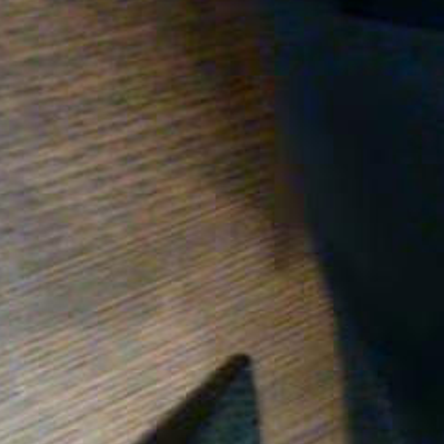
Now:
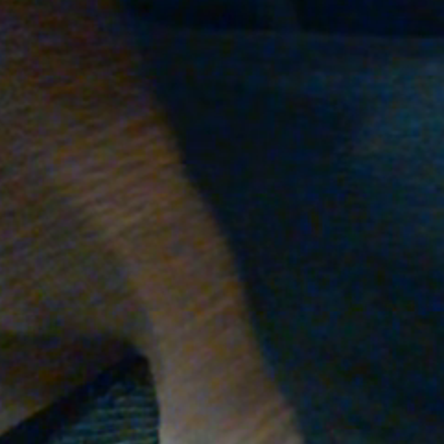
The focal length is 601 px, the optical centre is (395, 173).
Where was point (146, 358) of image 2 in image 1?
on the gripper
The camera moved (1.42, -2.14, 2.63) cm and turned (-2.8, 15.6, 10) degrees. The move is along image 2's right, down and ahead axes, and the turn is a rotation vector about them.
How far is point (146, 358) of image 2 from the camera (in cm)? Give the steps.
Same point in image 1: it moves with the camera, so can't triangulate
Depth ≈ 9.5 cm
